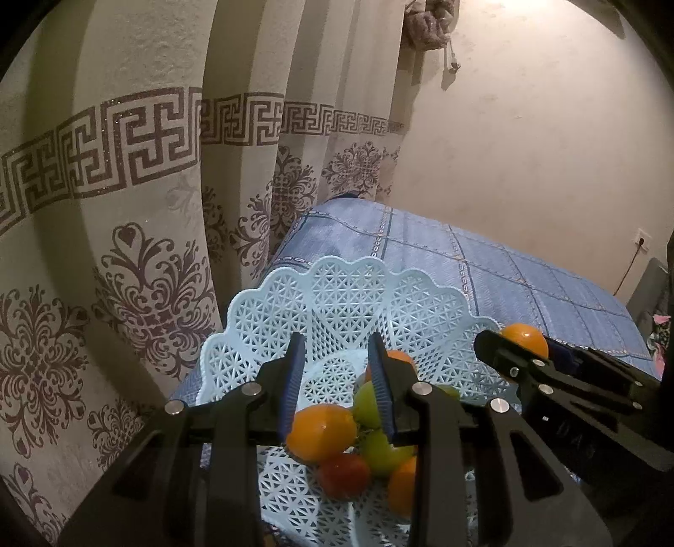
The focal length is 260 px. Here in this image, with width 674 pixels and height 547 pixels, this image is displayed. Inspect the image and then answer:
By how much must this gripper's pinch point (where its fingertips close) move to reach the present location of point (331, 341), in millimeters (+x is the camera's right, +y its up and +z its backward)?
(-2, -19, -81)

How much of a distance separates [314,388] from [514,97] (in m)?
1.240

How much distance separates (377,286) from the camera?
22.6 centimetres

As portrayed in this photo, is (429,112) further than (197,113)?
Yes

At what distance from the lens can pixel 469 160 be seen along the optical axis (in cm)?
91.7

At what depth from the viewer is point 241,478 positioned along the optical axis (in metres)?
0.040

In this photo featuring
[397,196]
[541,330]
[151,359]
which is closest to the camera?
[151,359]

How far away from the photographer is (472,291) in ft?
0.988

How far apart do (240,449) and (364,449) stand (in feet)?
0.344

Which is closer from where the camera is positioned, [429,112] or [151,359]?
[151,359]

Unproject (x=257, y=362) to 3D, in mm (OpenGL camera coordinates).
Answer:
(-53, -59, -165)

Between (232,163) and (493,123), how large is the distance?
1.095 meters

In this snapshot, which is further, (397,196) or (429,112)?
(397,196)

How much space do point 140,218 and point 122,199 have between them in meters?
0.016

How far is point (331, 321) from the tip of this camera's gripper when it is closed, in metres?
0.086

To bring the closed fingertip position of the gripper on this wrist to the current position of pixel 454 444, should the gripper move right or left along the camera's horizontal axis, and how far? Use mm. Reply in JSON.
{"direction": "right", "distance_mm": 30}

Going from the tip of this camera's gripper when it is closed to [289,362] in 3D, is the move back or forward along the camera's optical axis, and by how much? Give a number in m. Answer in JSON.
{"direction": "back", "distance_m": 0.040}

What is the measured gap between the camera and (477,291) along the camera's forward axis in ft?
0.997

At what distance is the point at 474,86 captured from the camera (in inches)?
28.94

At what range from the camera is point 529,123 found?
2.353 feet

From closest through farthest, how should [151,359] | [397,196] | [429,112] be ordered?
[151,359]
[429,112]
[397,196]

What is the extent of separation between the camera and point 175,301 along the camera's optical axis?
0.153m

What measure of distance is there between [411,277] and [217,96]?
242 mm

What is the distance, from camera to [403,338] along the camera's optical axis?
0.219 meters

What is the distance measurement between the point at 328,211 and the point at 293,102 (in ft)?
0.596

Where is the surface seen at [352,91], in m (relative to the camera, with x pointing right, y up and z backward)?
(0.040, 0.400, -0.455)

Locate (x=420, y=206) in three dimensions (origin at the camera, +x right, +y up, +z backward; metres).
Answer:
(0.385, 0.313, -1.093)
